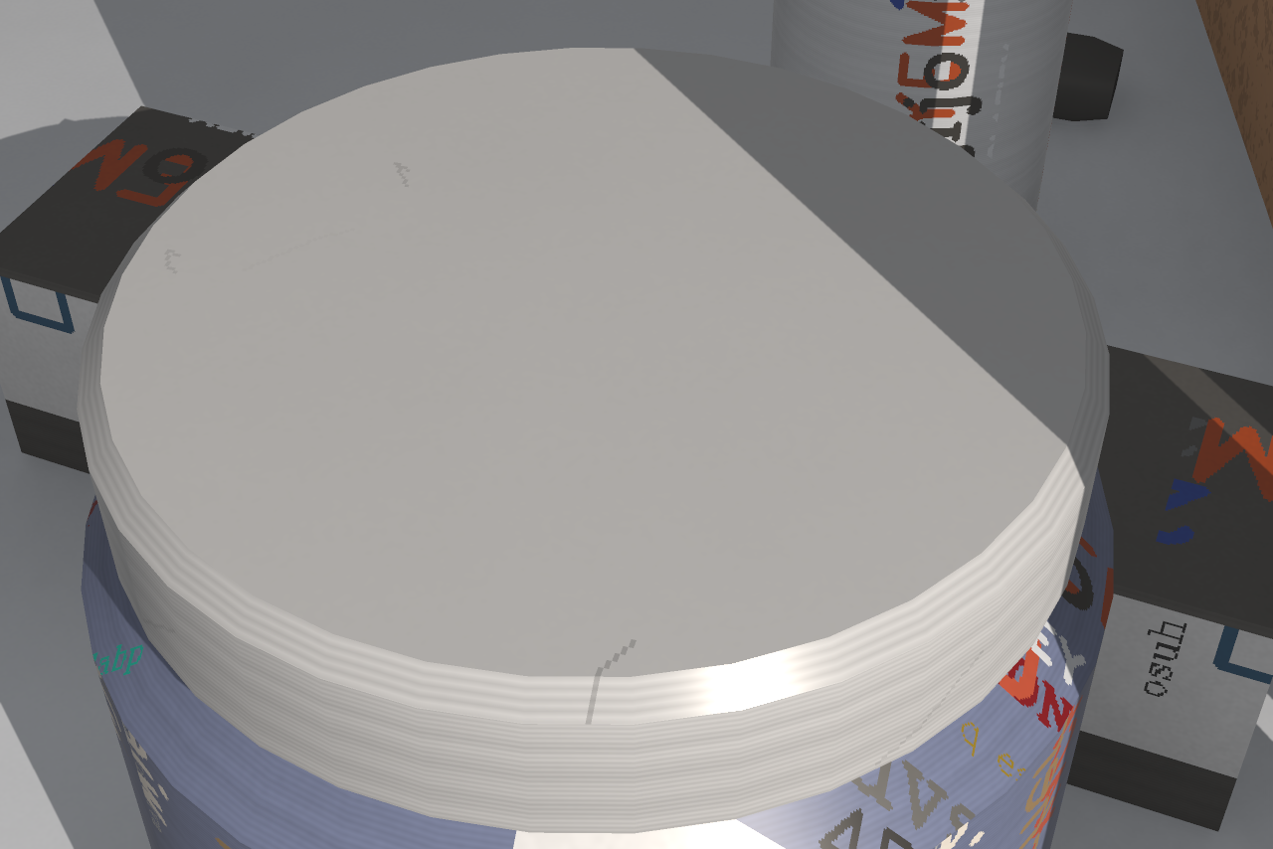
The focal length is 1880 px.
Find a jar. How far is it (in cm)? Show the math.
Pixel: (597, 475)
Edges: (85, 448), (1101, 448)
Apparent span = 1101 - 85 = 1016 px
Physical span ~ 7.0 cm
Depth = focal length * physical span / apparent span = 1880 * 7.0 / 1016 = 13.0 cm
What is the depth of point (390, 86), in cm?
16.0
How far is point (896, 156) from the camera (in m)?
0.152
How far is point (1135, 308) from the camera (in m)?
0.315
